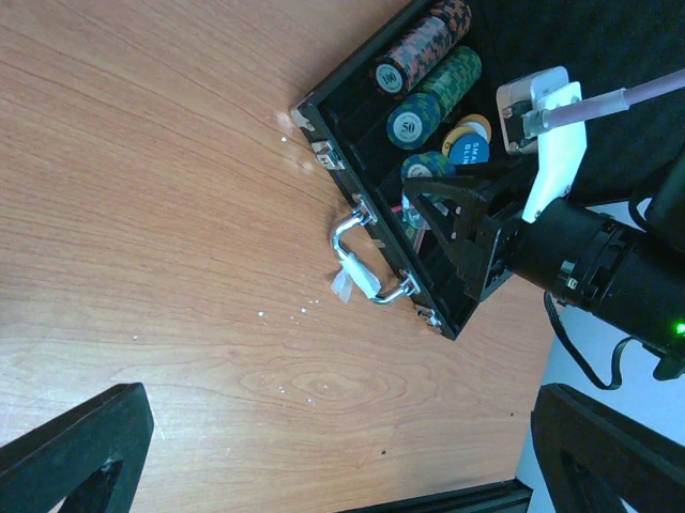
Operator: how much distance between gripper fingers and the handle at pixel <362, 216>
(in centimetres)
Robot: 27
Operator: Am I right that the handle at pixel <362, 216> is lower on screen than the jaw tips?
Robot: no
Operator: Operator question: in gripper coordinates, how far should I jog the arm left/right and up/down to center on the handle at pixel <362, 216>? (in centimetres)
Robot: right: 2, down: 5
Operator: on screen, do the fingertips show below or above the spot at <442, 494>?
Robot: above
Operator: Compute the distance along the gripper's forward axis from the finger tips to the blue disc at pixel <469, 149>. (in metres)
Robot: 0.37
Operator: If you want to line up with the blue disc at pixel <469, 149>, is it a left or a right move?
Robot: right
